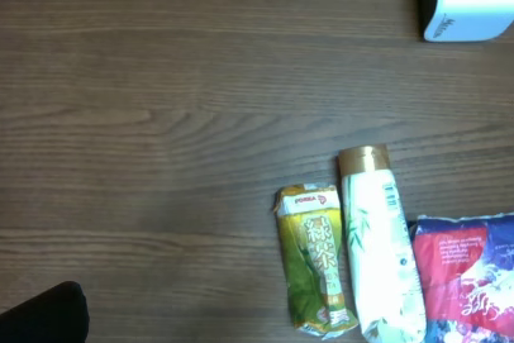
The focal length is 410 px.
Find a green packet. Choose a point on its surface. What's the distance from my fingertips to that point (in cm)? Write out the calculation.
Where the fingertips would meet: pixel (291, 306), depth ~ 9.5 cm
Green packet: pixel (309, 208), depth ~ 37.1 cm
Forward = object depth - fingertip depth = 37.1 - 9.5 = 27.6 cm
Right of the fingertips ~ 1.3 cm
Down from the fingertips ~ 0.9 cm
Distance = sqrt(forward**2 + right**2 + down**2) = sqrt(27.6**2 + 1.3**2 + 0.9**2) = 27.6 cm
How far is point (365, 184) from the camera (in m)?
0.379
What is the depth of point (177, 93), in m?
0.425
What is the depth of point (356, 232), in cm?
38.1
